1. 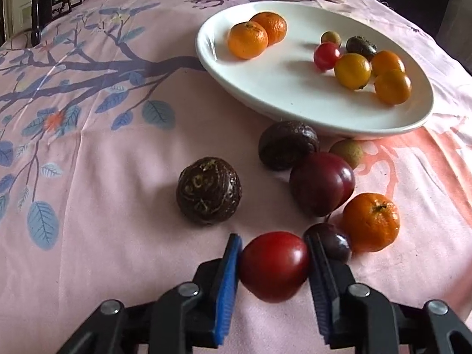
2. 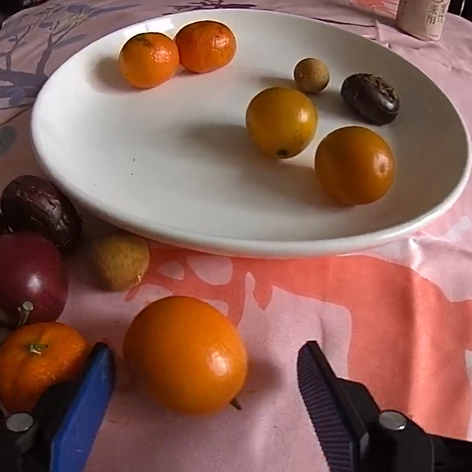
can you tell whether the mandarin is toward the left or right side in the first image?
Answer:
right
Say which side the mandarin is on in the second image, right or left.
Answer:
left
